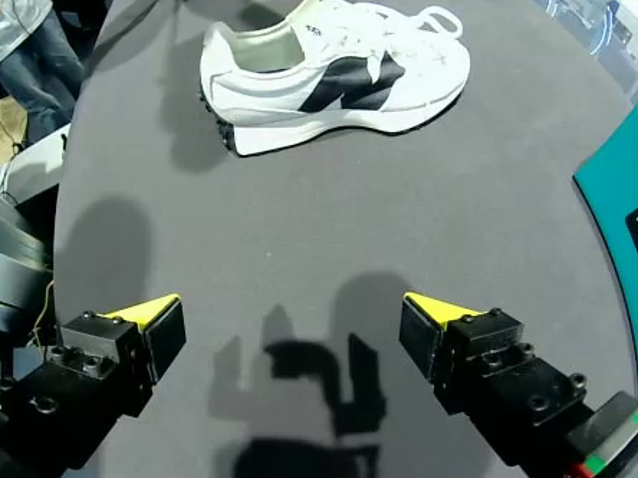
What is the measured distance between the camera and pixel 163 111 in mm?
317

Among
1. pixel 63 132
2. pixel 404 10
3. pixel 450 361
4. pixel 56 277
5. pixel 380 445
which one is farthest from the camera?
pixel 63 132

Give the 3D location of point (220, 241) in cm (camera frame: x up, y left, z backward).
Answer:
(-0.4, 8.7, -26.1)

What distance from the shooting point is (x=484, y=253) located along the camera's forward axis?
24.9cm

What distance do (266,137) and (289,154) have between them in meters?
0.030

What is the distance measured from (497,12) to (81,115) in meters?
0.750

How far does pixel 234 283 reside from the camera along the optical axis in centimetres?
24.9

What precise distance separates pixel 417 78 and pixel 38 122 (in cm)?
146.5

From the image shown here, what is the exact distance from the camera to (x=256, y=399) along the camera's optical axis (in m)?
0.217

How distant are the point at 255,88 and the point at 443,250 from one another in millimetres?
209

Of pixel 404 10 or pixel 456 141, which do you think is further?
pixel 404 10

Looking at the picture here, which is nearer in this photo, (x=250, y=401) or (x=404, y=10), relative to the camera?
(x=250, y=401)

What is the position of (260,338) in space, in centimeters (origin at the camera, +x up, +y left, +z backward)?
(-8.1, 4.5, -23.5)

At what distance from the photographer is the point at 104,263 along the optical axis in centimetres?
25.6

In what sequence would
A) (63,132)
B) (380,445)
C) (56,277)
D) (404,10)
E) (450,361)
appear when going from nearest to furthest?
(450,361)
(380,445)
(56,277)
(404,10)
(63,132)

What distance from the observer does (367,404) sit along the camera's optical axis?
0.214m

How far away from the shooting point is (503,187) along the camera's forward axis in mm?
268

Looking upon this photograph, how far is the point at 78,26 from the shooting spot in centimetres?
124.0

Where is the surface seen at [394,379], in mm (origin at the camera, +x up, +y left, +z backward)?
(-114, -61, -220)

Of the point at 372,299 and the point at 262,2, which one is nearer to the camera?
the point at 372,299

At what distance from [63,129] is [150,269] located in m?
0.729

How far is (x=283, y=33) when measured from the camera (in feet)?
0.762

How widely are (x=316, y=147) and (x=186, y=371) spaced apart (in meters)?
0.242
